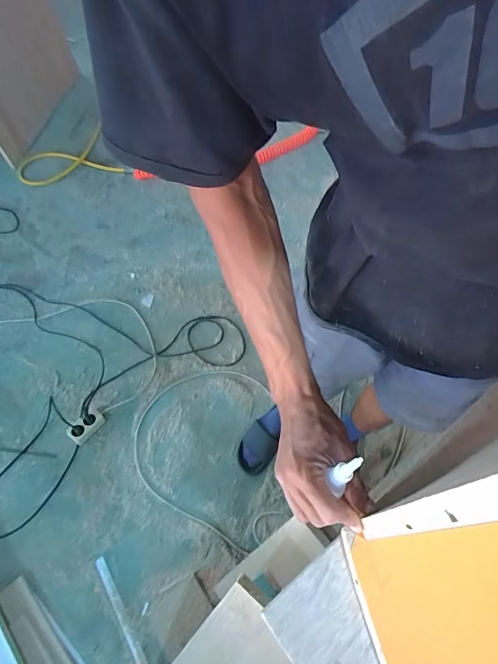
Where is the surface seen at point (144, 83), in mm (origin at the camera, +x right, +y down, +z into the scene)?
(-79, -189, 301)

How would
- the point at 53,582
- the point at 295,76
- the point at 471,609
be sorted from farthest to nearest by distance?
the point at 53,582
the point at 471,609
the point at 295,76

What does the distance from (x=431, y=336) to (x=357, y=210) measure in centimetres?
16.2

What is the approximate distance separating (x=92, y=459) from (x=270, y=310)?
100.2 centimetres

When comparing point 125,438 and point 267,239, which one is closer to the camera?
point 267,239

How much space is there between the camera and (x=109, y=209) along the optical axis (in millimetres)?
1653

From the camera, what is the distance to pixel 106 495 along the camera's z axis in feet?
3.748

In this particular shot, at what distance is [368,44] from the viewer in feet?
0.664

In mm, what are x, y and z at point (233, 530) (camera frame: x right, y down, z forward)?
(-44, 552, 1103)

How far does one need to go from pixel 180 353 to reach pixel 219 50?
1.173 meters

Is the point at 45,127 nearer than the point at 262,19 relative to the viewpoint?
No

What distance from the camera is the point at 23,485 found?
1155 millimetres

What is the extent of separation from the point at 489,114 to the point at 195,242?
1.433 metres

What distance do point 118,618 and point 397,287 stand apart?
3.557ft

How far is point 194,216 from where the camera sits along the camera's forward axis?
165.4 cm

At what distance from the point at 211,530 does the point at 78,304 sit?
2.951ft

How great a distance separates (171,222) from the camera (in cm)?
164.0

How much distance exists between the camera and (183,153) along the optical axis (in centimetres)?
34.5

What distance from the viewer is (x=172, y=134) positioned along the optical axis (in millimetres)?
333

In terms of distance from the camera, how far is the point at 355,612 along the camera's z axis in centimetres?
36.2

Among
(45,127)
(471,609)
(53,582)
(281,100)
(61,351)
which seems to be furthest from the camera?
(45,127)

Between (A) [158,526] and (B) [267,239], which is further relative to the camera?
(A) [158,526]

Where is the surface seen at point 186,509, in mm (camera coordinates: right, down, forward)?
(-178, 504, 1128)
